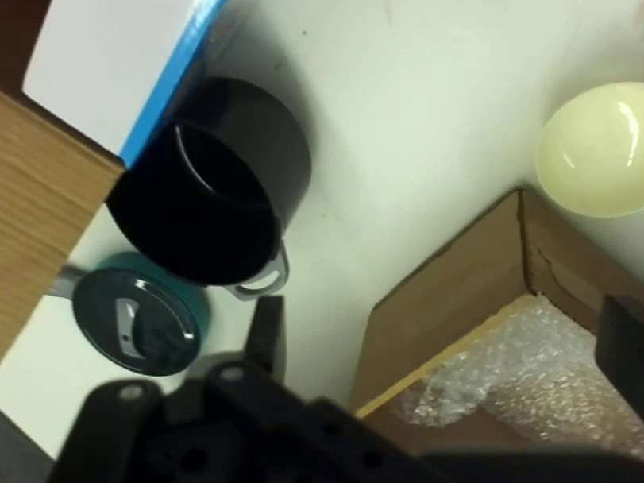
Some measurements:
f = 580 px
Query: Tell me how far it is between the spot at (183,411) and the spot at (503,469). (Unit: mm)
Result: Roughly 59 mm in a straight line.
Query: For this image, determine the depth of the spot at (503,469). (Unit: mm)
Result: About 91 mm from the camera.
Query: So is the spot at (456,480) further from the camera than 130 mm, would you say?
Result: Nope.
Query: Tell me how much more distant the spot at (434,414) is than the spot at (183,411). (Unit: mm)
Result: My estimate is 315 mm.
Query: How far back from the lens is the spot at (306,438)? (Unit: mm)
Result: About 89 mm from the camera.
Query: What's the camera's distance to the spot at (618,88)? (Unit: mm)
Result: 321 mm from the camera.
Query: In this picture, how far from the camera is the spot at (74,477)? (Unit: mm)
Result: Somewhere near 88 mm.
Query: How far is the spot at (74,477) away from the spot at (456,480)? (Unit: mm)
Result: My estimate is 57 mm.
